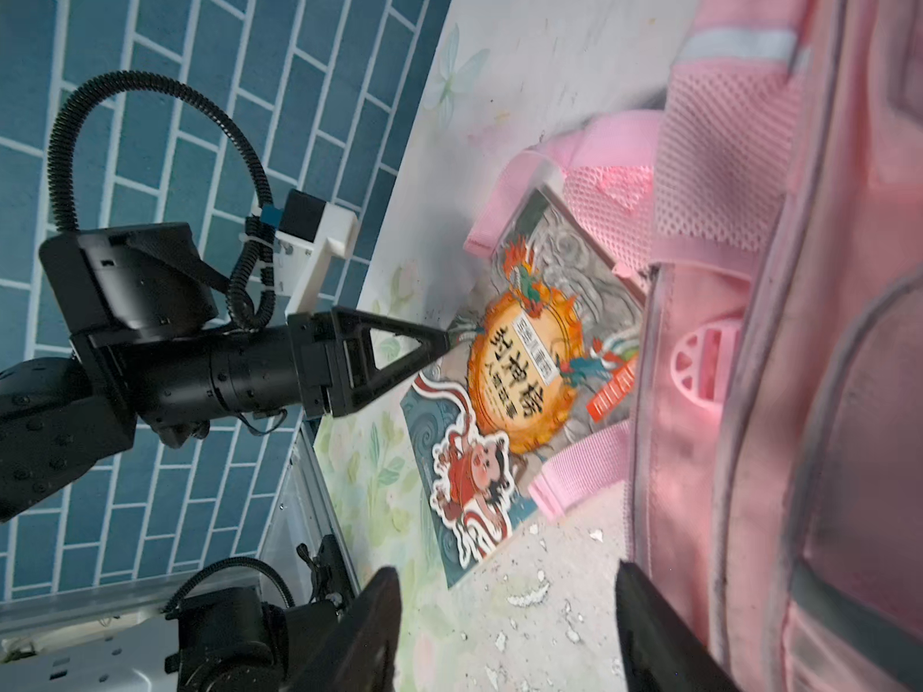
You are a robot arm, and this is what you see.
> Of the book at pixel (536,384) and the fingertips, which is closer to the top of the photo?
the book at pixel (536,384)
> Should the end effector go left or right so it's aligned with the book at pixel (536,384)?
right
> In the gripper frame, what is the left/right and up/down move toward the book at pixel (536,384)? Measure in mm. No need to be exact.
right: 26 mm and down: 39 mm
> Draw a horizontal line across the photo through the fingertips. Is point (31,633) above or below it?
below
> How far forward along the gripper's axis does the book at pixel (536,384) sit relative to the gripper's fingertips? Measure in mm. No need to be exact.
157 mm
